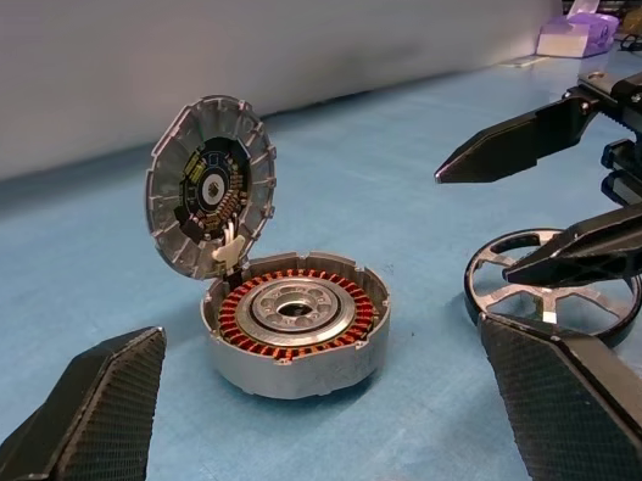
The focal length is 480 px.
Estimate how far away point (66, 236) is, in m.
0.38
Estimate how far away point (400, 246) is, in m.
0.35
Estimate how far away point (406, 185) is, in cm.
45.5
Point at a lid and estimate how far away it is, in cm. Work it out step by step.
Position in the image: (210, 177)
Edges: (210, 96), (210, 277)
Span in the image = 277 - 96 = 181 px
Real span ~ 8.8 cm
Depth = focal length * real span / span in the image = 480 * 8.8 / 181 = 23.3 cm
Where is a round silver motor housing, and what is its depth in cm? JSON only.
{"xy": [316, 374], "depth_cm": 20.7}
